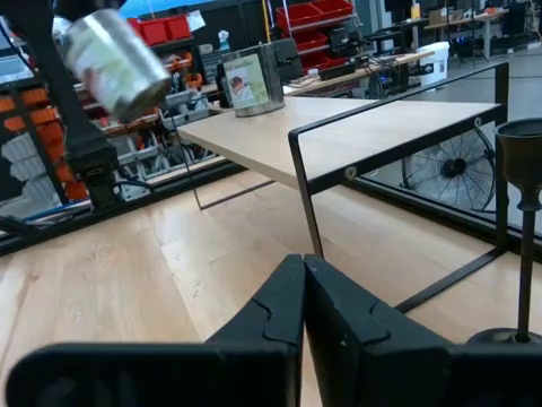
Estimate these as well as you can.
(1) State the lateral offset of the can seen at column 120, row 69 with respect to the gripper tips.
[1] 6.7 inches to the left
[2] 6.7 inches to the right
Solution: [1] 6.7 inches to the left
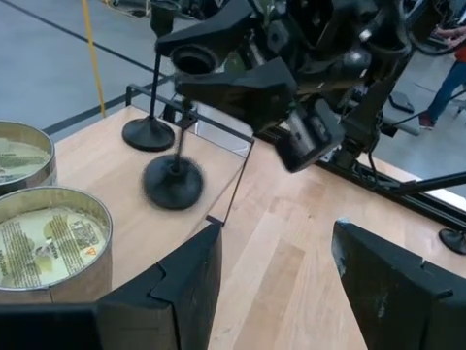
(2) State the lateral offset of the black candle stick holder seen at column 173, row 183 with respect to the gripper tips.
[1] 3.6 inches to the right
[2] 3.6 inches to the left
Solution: [2] 3.6 inches to the left
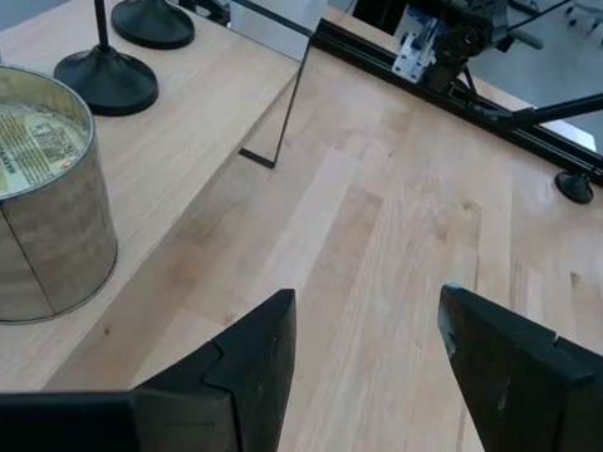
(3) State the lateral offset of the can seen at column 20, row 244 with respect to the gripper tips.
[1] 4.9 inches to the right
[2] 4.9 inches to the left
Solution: [2] 4.9 inches to the left
